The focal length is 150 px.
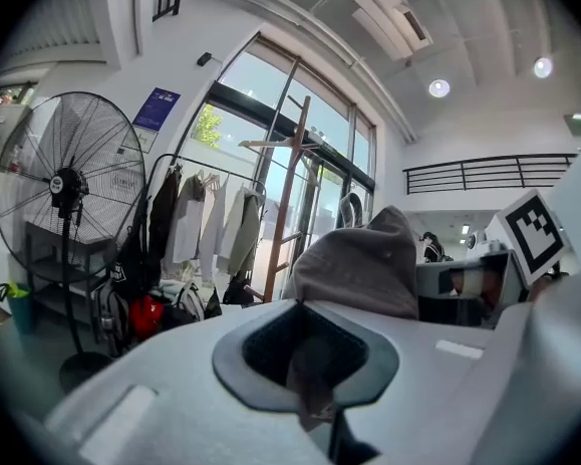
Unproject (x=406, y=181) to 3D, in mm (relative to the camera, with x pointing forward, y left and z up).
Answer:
(3555, -3356, 1480)

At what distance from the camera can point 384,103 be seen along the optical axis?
266.9 cm

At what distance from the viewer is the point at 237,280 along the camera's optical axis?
134.8cm

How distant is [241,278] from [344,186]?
227.0 centimetres

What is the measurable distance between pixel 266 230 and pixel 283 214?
1.374m

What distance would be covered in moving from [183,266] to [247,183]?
1378 mm

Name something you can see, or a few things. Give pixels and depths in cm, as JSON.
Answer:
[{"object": "coat rack", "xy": [292, 162], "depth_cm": 53.1}]

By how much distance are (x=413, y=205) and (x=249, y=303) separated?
4352 millimetres

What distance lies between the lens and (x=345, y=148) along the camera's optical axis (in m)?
2.646

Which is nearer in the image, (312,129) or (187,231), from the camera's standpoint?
(187,231)

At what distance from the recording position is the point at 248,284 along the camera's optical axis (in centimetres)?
134.1

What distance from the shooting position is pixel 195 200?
1.084m

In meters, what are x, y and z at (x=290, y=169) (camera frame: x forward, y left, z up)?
(0.530, 0.002, 0.232)

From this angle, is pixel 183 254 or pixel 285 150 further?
pixel 285 150

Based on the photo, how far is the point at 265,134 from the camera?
1.773m

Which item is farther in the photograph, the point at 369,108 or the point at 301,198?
the point at 369,108

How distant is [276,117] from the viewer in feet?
5.690

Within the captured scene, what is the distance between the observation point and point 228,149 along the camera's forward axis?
156.7 cm
